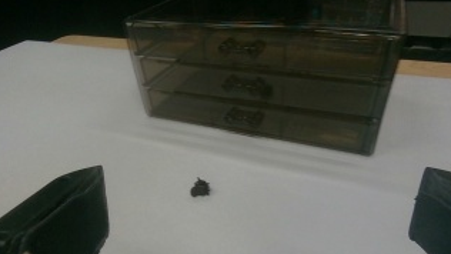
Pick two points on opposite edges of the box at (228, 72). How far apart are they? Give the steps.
Actual span ≈ 23.1 cm
Endpoints: (136, 72), (394, 72)
Apparent span = 394 - 136 = 258 px
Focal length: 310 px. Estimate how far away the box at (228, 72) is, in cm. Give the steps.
Distance from the camera = focal length · actual span / apparent span = 310 · 23.1 / 258 = 27.8 cm
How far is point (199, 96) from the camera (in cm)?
30.1
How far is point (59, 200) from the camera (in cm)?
6.7
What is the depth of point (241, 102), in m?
0.284
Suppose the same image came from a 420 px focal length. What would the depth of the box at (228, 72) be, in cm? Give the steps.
Distance from the camera = focal length · actual span / apparent span = 420 · 23.1 / 258 = 37.6 cm
